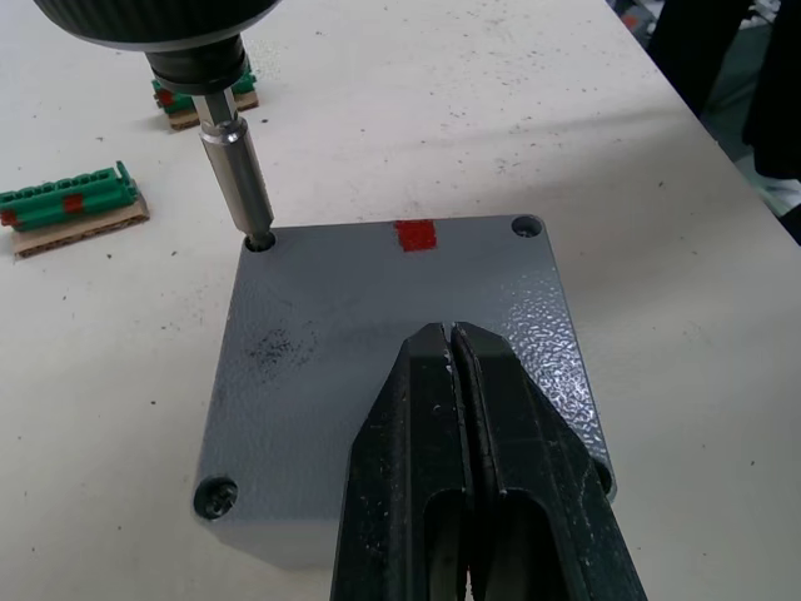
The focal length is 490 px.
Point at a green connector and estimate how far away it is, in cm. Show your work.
Position in the image: (51, 203)
Edges: (61, 179), (72, 218)
Size in the image = sqrt((72 - 61)**2 + (218 - 179)**2) = 41 px
Actual size ~ 1.6 cm
Depth = focal length * actual size / size in the image = 490 * 1.6 / 41 = 19.1 cm
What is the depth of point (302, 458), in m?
0.092
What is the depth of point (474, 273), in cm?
11.7
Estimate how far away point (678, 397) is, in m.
0.152
